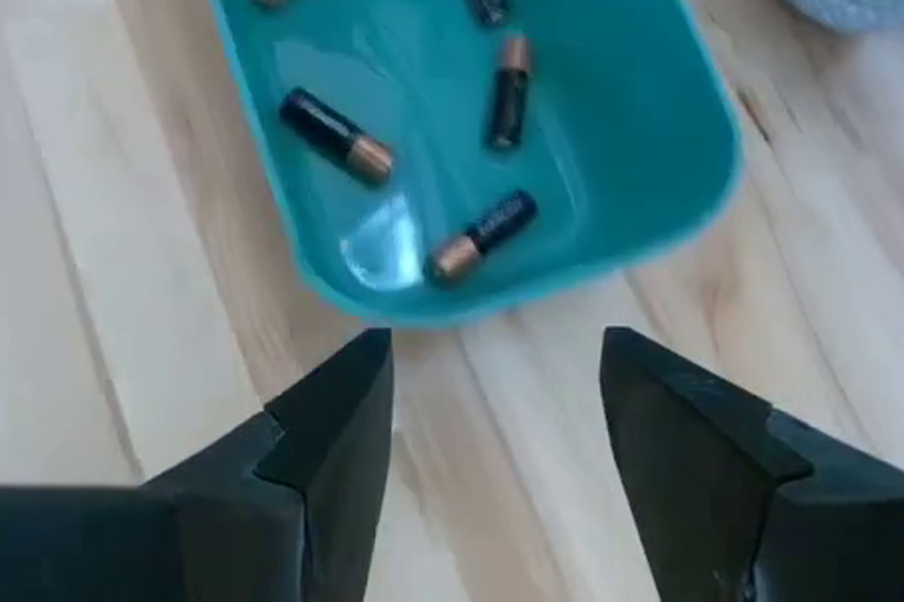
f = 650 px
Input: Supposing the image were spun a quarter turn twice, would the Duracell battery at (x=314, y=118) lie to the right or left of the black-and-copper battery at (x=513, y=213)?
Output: right
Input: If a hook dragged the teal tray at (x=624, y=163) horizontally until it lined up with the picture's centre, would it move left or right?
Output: left
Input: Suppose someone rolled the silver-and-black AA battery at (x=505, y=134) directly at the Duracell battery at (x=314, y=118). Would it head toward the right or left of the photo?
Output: left
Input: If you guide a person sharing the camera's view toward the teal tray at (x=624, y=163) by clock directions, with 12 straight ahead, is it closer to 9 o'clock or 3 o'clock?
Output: 3 o'clock
